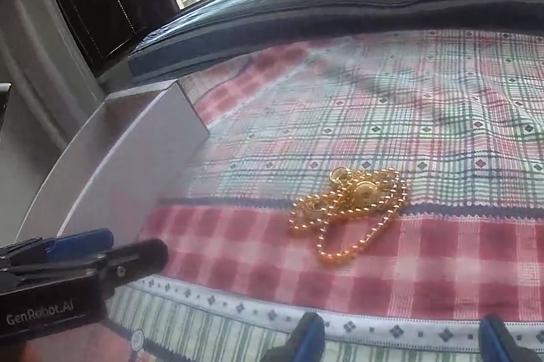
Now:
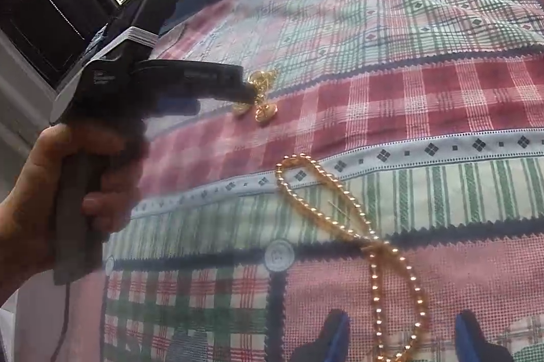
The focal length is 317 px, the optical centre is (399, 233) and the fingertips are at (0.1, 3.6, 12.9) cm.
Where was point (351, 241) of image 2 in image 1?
out of view
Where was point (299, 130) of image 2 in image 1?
[397, 274]
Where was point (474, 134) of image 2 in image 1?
out of view
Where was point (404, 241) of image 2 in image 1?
out of view
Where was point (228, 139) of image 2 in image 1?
[302, 250]
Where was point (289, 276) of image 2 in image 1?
out of view
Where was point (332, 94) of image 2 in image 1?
[437, 236]
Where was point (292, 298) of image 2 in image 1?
out of view
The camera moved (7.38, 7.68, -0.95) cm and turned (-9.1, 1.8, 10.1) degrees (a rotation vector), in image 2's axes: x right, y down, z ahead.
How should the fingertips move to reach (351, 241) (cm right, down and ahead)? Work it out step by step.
Match in image 1: out of view, so can't triangulate
Depth ≈ 19.2 cm
Right of the camera = (x - centre x) × depth / focal length = (351 - 399) × 19.2 / 317 = -2.9 cm
Down from the camera = (y - centre y) × depth / focal length = (241 - 233) × 19.2 / 317 = 0.5 cm
From the fingertips = (right, down, depth) - fingertips = (-2.9, 0.5, 19.2) - (0.1, 3.6, 12.9) = (-3.0, -3.1, 6.3) cm
Would the fingertips close on that exact spot? no
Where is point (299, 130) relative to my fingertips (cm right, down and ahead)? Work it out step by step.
Match in image 1: (397, 274)
Lens distortion: too large to triangulate
Depth ≈ 23.5 cm
Right of the camera ≈ -8.0 cm
Down from the camera ≈ -8.3 cm
From the fingertips = (right, down, depth) - fingertips = (-8.0, -8.3, 23.5) - (0.1, 3.6, 12.9) = (-8.1, -11.9, 10.6) cm
Would the fingertips close on that exact spot? no
